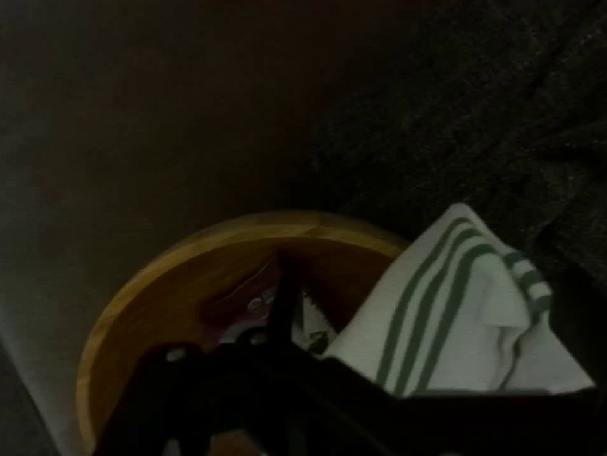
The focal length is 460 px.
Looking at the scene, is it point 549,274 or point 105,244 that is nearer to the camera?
point 549,274

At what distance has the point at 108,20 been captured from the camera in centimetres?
38.2

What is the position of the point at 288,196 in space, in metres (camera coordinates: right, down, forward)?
(-0.012, -0.027, 0.400)

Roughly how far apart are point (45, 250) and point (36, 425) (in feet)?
0.589

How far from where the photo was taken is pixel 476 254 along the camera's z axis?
0.197 m

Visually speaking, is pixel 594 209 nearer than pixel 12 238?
Yes

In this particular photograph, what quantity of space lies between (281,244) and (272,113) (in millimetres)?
111

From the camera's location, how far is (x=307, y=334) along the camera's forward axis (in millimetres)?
380

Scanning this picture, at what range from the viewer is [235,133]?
394 millimetres

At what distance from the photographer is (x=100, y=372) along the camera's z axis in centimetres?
33.5

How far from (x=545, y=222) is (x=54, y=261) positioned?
0.396m

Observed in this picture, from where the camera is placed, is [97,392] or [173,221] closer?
[97,392]

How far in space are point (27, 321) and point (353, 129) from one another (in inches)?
13.52

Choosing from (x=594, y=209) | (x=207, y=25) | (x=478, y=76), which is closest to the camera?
(x=594, y=209)

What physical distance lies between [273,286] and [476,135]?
19.1 centimetres

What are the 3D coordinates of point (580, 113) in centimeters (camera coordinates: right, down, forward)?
(16.9, -7.0, 27.0)

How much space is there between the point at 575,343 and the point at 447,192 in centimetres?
17.0

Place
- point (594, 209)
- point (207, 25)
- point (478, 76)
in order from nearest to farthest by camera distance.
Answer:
point (594, 209) < point (478, 76) < point (207, 25)

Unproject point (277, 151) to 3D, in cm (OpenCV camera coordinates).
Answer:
(-2.1, -6.5, 39.4)

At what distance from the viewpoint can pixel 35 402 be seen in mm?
468

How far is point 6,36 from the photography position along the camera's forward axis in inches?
15.26

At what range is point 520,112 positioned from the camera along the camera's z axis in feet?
0.940

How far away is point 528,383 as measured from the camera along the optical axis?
175 millimetres
